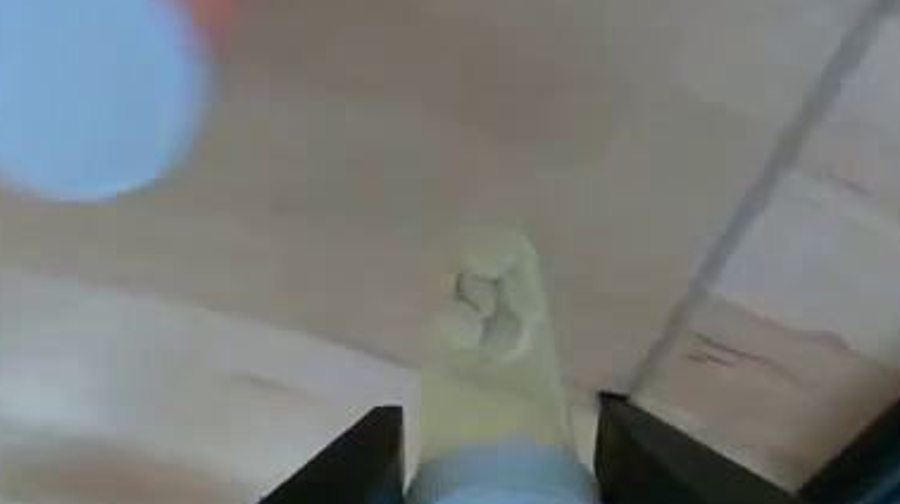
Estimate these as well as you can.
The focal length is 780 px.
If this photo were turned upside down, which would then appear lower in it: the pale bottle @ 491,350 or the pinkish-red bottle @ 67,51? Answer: the pinkish-red bottle
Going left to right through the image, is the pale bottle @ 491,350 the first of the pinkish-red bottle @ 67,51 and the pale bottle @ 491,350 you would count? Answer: no
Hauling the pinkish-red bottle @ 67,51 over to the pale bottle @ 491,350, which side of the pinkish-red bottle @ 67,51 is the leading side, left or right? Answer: right
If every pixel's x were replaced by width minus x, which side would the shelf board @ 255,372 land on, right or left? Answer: right
